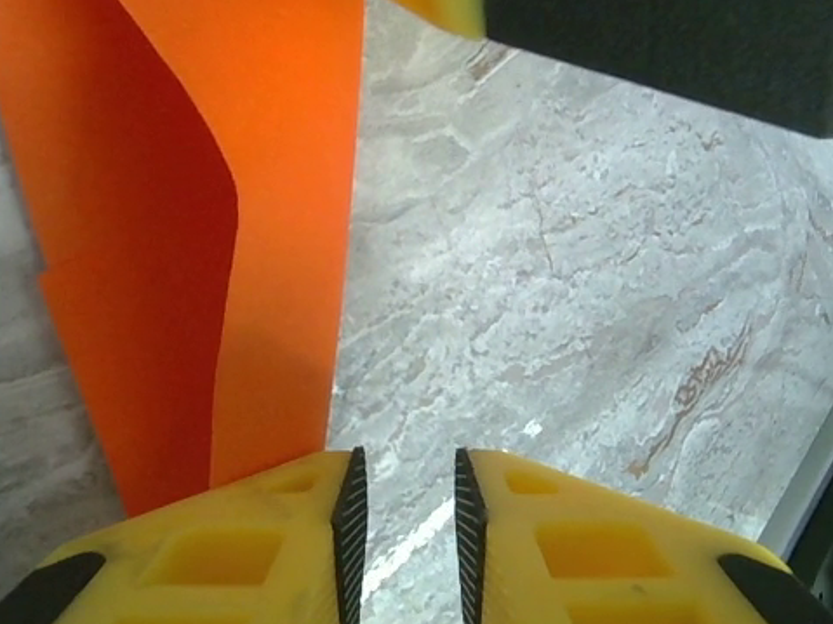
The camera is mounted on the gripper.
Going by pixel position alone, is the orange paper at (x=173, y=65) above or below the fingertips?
above
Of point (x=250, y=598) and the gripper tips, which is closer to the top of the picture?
the gripper tips
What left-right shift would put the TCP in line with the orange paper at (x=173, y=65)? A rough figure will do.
left: 3 centimeters
